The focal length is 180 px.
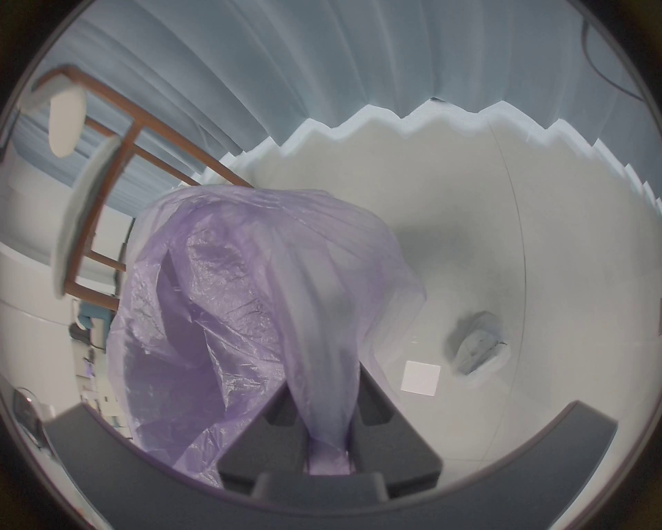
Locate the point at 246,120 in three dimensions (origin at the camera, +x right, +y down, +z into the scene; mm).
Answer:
(-289, -495, 470)

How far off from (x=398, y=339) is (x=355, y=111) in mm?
594

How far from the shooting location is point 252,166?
23.61 inches

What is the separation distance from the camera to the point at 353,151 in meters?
0.419

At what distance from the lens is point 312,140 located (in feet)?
1.634

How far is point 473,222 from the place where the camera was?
267mm

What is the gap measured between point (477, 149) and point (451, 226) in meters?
0.226

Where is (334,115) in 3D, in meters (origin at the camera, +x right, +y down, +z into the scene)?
(0.012, -0.412, 0.402)

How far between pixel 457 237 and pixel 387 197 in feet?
0.527

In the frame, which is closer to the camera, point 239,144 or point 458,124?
point 458,124

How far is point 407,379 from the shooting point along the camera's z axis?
0.252m

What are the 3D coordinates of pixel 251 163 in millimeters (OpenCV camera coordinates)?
(-312, -402, 608)

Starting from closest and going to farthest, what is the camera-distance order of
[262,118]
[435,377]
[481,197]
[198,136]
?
[435,377]
[481,197]
[262,118]
[198,136]

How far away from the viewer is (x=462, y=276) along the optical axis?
0.843 ft

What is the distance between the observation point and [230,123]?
1.501 ft

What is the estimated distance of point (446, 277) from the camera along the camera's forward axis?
0.882ft

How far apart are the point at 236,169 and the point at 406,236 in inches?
28.48

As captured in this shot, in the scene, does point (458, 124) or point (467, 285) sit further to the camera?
point (458, 124)

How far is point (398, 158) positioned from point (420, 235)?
0.202 m

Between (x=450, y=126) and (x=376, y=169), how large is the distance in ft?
0.794

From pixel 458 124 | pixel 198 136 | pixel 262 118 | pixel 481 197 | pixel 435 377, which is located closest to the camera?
pixel 435 377

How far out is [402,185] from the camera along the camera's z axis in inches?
13.46

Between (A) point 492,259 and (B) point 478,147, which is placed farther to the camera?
(B) point 478,147
